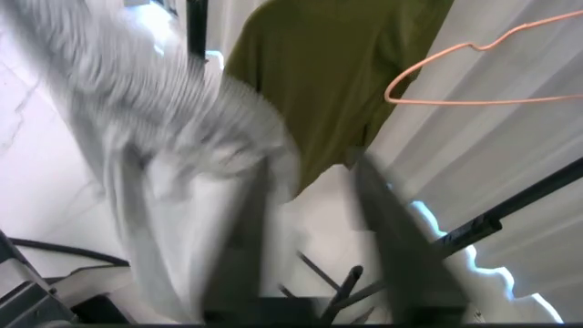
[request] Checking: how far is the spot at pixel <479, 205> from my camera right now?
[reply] Depth: 120 centimetres.
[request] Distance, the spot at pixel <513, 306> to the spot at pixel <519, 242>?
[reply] ~31 centimetres
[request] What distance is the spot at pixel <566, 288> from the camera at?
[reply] Depth: 115 centimetres.
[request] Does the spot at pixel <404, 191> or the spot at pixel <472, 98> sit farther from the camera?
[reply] I'd go with the spot at pixel <404, 191>.
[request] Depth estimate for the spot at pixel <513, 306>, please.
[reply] Maybe 125 centimetres.
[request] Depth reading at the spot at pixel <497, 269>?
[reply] Close to 130 centimetres.
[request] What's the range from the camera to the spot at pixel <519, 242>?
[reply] Maybe 116 centimetres.
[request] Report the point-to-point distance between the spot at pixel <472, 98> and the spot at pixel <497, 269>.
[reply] I'd say 82 centimetres.
